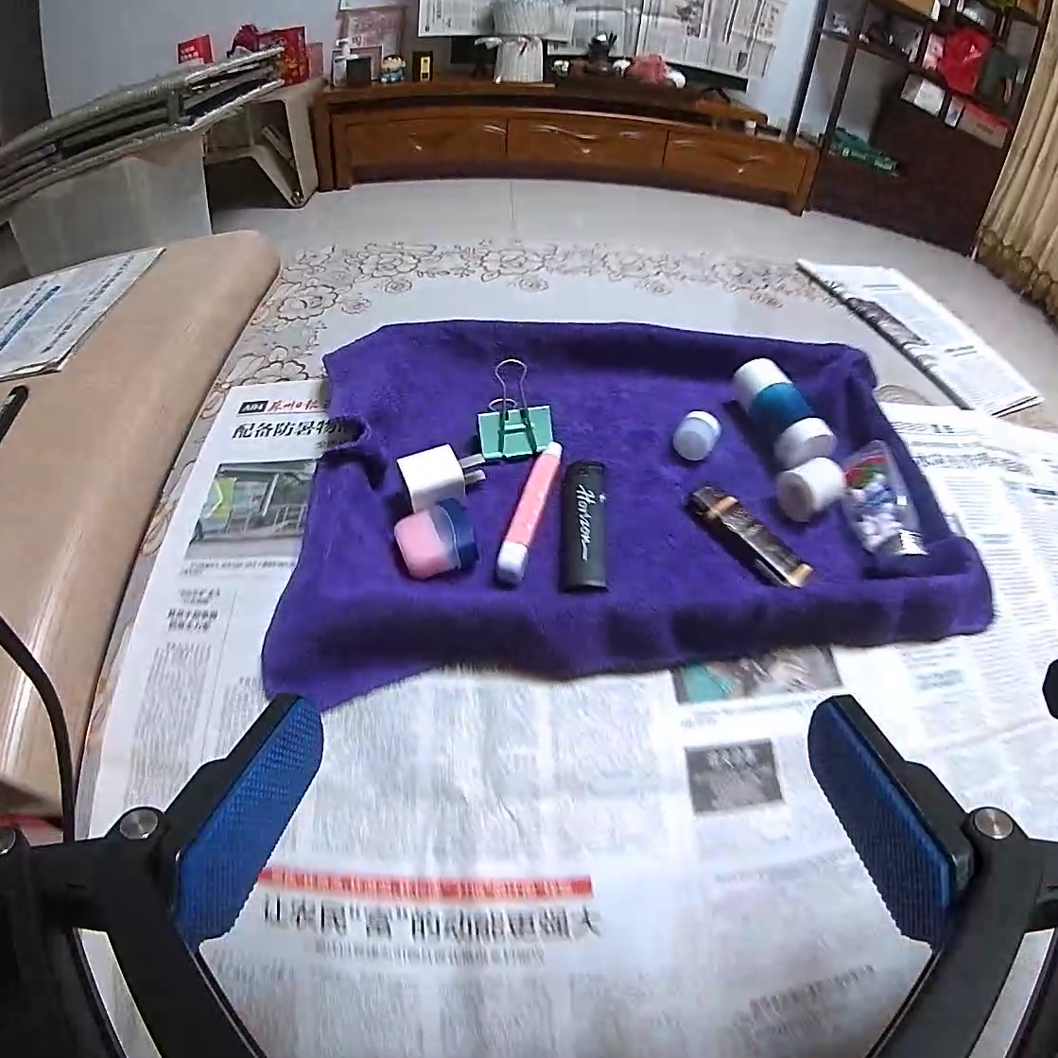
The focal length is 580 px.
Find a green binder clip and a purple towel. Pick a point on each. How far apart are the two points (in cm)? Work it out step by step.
Green binder clip: pixel (515, 428), depth ≈ 31.8 cm
Purple towel: pixel (352, 625), depth ≈ 22.3 cm
Gap in the image plane ≈ 11.2 cm
Depth gap = 31.8 − 22.3 = 9.5 cm
Distance = √(gap in the image plane² + depth gap²) = √(11.2² + 9.5²) = 14.7 cm
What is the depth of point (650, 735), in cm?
23.6
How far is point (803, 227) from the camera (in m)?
1.848
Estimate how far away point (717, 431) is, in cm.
32.9
